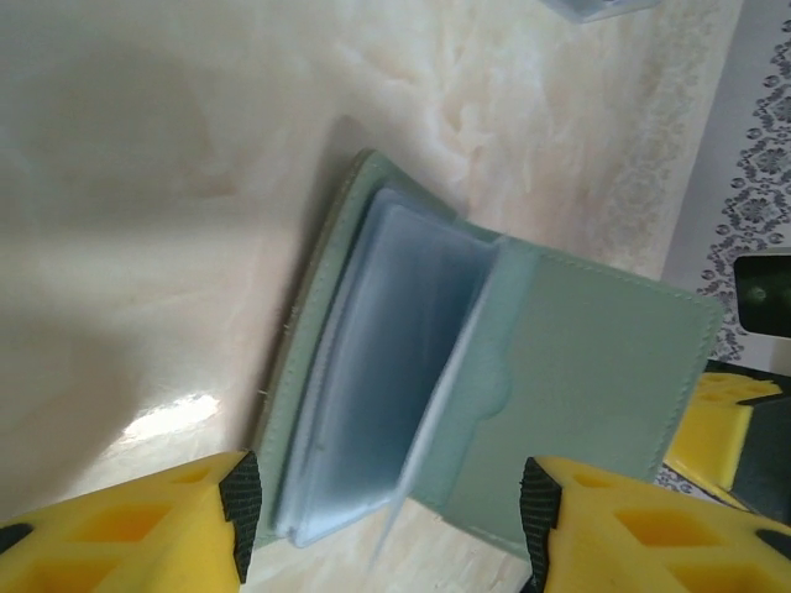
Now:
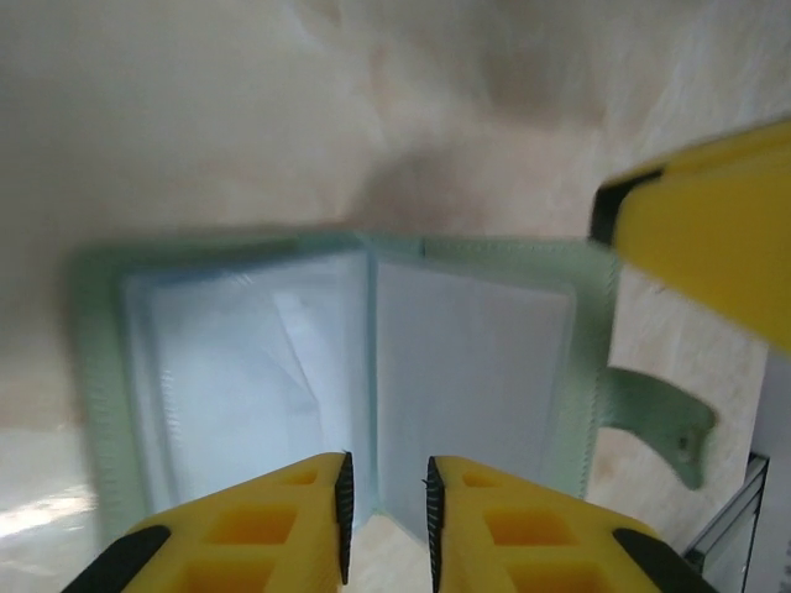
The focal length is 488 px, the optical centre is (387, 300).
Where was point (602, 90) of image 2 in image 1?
[591, 171]
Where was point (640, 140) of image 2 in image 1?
[603, 209]
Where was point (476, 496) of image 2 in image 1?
on the gripper
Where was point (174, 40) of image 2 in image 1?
[354, 150]
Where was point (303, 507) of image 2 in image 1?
on the gripper
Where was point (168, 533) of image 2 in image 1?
on the gripper
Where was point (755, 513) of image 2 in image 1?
hidden
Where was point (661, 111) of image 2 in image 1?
[618, 185]
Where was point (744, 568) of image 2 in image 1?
hidden
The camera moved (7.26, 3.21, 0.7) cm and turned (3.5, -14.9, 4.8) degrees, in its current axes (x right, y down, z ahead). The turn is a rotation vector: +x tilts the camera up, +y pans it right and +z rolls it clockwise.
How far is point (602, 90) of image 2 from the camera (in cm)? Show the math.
Match in image 1: (591, 171)
Lens distortion: small
Corrected for the turn = (591, 171) rotated by (-3.5, 14.9, -4.8) degrees = (744, 160)
Shift in x = 744 − 602 = 142 px
Pixels from centre = 744 − 387 = 357 px
Depth = (focal length × move right − pixels from centre × move ahead) / shift = (488 × 7.26 − 357 × 0.7) / 142 = (3542.88 − 249.9) / 142 = 3292.98 / 142 = 23.2 cm
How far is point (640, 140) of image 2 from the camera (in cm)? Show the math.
Match in image 1: (603, 209)
Lens distortion: small
Corrected for the turn = (603, 209) rotated by (-3.5, 14.9, -4.8) degrees = (766, 201)
Shift in x = 766 − 640 = 126 px
Pixels from centre = 766 − 387 = 379 px
Depth = (focal length × move right − pixels from centre × move ahead) / shift = (488 × 7.26 − 379 × 0.7) / 126 = (3542.88 − 265.3) / 126 = 3277.58 / 126 = 26.0 cm
